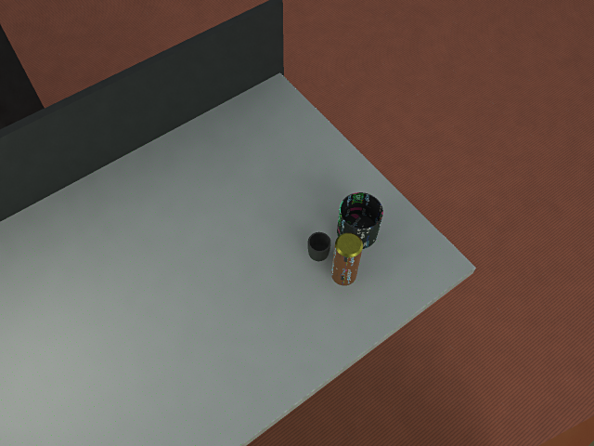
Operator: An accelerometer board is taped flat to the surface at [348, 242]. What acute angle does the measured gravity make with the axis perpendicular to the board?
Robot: 0 degrees.
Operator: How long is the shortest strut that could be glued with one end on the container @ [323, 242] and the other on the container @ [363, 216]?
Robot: 0.031 metres.
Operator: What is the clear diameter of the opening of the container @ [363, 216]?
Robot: 0.085 metres.
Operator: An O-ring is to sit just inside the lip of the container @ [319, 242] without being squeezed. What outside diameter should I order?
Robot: 0.041 metres.
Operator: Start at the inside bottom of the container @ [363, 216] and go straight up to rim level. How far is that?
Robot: 0.081 metres.
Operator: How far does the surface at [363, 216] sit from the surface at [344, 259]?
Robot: 0.206 metres.
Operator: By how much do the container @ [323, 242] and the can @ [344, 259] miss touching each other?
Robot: 0.023 metres.
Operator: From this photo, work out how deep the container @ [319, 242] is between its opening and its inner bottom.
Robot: 0.042 metres.
